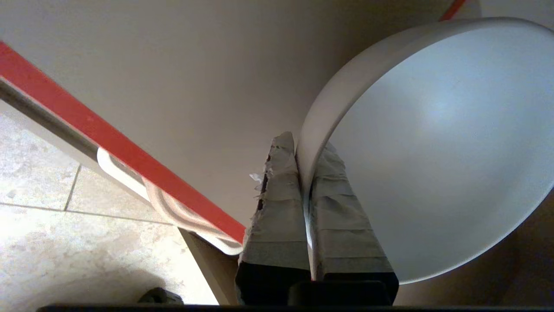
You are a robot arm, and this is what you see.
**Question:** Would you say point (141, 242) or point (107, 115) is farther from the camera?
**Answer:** point (141, 242)

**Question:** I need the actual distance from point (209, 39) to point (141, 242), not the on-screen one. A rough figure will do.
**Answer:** 63 centimetres

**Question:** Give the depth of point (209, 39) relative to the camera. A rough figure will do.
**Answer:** 12 centimetres

